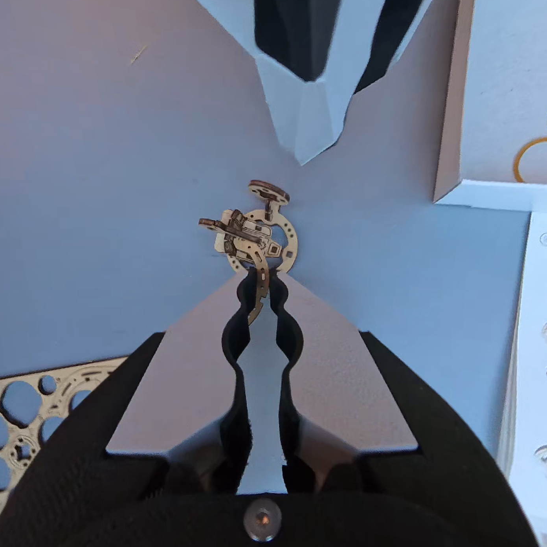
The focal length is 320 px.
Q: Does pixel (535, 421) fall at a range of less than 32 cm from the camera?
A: Yep
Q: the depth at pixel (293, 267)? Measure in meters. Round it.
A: 0.18 m
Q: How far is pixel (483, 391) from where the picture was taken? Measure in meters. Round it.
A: 0.16 m
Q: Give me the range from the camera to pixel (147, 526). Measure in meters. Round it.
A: 0.05 m
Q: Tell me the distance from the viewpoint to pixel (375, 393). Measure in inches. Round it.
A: 3 in
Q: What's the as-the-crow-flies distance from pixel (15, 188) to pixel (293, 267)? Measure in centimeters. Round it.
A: 19 cm
